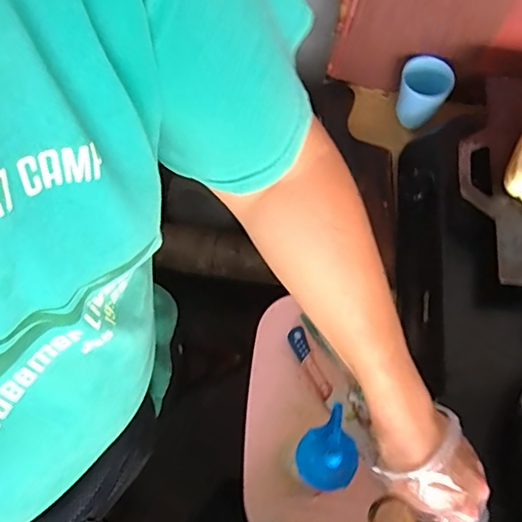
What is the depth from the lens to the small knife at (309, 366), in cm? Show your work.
Opposite edges: (292, 328), (327, 400)
Real size across the line of sight ≈ 10.6 cm
Size in pixels = √((327 − 292)² + (400 − 328)²) = 80 px
Focal length ≈ 550 px
Distance from the camera = focal length × real size ÷ size in pixels = 550 × 10.6 ÷ 80 = 72.9 cm
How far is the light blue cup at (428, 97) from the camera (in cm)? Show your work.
Opposite edges: (416, 55), (416, 129)
Real size across the line of sight ≈ 11.5 cm
Size in pixels = 129 − 55 = 74 px
Distance from the camera = focal length × real size ÷ size in pixels = 550 × 11.5 ÷ 74 = 85.5 cm
